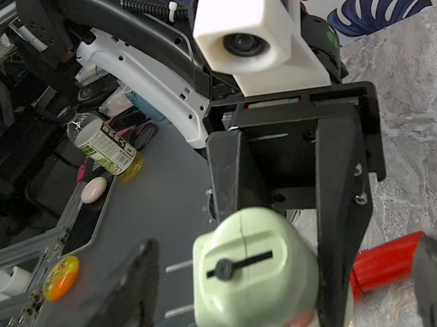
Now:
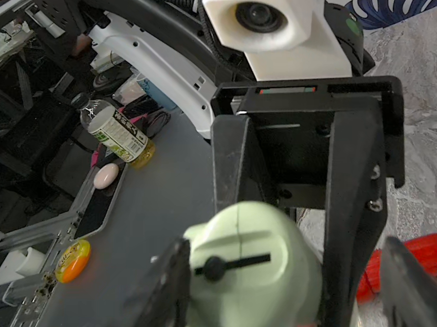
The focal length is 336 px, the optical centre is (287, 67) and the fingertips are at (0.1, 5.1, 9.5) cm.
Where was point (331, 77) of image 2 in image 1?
[312, 87]
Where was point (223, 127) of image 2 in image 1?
[218, 143]
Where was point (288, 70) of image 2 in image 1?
[273, 85]
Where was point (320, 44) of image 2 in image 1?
[300, 61]
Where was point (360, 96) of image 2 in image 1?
[339, 102]
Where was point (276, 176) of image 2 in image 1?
[269, 183]
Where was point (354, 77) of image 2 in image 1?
[333, 85]
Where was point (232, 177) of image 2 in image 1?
[230, 188]
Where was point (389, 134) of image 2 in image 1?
[368, 134]
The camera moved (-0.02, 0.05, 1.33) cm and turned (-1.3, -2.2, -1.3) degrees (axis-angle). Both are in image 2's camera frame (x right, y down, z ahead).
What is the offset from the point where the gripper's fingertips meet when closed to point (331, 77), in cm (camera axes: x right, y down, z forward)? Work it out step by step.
In image 1: (312, 87)
Lens distortion: small
With the camera's turn undone = (312, 87) rotated by (1.3, 2.2, 1.3) degrees = (325, 80)
Parallax in x = 325 − 331 = -6 px, too small to triangulate
Depth ≈ 17.4 cm
Right of the camera = (x − centre x) × depth ÷ focal length = (331 − 287) × 17.4 ÷ 336 = 2.3 cm
Down from the camera = (y − centre y) × depth ÷ focal length = (77 − 67) × 17.4 ÷ 336 = 0.5 cm
Offset = (right, down, depth) − fingertips = (2.3, 0.5, 17.4) − (0.1, 5.1, 9.5) = (2.2, -4.6, 7.9) cm
Between the fingers? no
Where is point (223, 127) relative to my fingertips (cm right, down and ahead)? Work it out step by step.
In image 1: (218, 143)
Lens distortion: small
With the camera's turn undone = (218, 143) rotated by (1.3, 2.2, 1.3) degrees = (230, 133)
Parallax in x = 230 − 223 = 7 px, too small to triangulate
Depth ≈ 15.9 cm
Right of the camera = (x − centre x) × depth ÷ focal length = (223 − 287) × 15.9 ÷ 336 = -3.0 cm
Down from the camera = (y − centre y) × depth ÷ focal length = (127 − 67) × 15.9 ÷ 336 = 2.8 cm
Offset = (right, down, depth) − fingertips = (-3.0, 2.8, 15.9) − (0.1, 5.1, 9.5) = (-3.1, -2.3, 6.4) cm
Between the fingers? no
